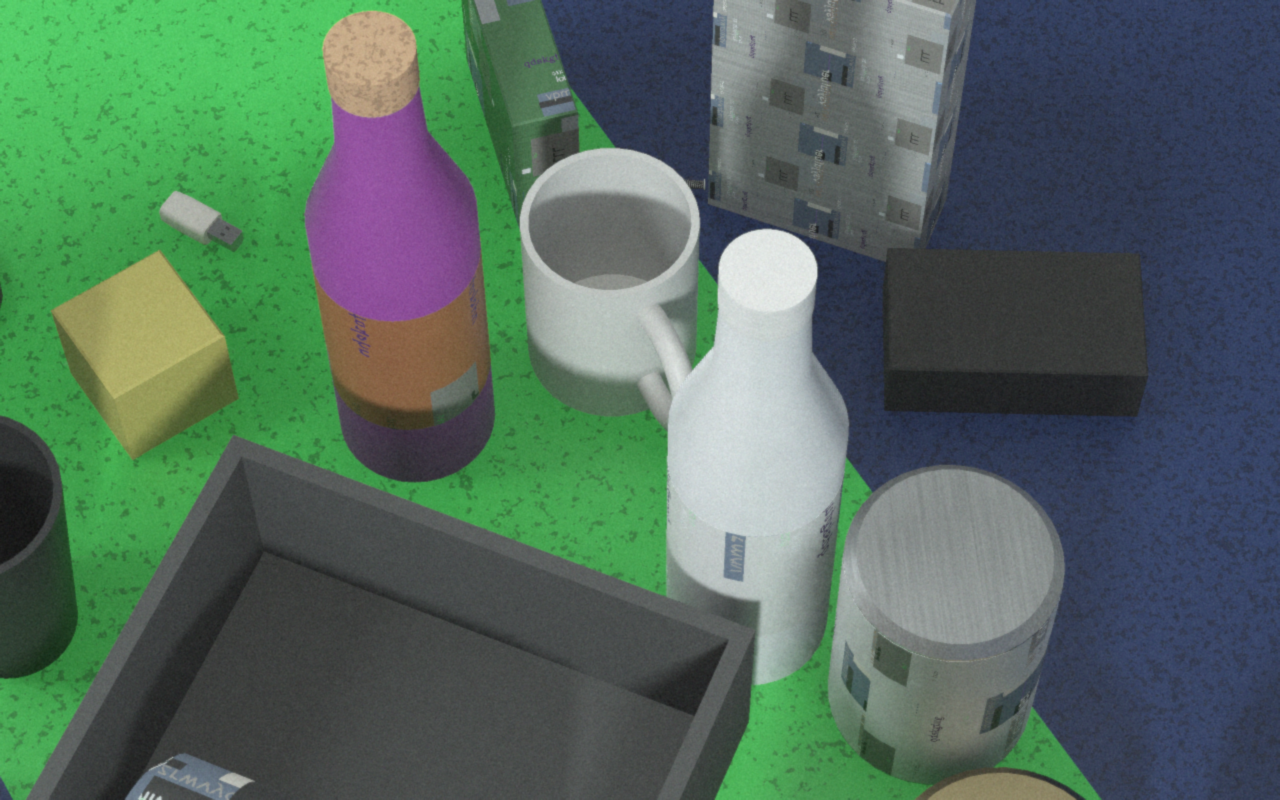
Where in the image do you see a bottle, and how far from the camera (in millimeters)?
(759, 460), 963 millimeters

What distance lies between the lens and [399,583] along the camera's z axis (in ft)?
3.584

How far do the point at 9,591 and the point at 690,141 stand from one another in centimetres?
35.1

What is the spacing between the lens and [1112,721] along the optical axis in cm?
108.6

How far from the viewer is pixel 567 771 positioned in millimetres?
1072

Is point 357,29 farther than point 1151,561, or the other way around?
point 1151,561

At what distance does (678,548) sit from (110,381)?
0.751 feet

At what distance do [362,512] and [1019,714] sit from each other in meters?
0.242

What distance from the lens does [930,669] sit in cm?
98.9

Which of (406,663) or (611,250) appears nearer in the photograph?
(406,663)

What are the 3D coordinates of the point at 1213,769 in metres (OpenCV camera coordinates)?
(0.207, 0.133, 1.076)

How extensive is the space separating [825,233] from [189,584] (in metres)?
0.300

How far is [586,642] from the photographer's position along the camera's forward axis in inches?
42.07

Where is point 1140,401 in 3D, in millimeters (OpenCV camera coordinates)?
(191, 1, 1141)

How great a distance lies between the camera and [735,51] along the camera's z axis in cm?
111.1

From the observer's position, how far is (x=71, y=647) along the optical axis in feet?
3.614

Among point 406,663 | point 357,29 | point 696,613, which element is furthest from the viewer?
point 406,663

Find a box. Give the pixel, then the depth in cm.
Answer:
(1013, 332), 113.4 cm

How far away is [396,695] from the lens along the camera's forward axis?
1088 mm
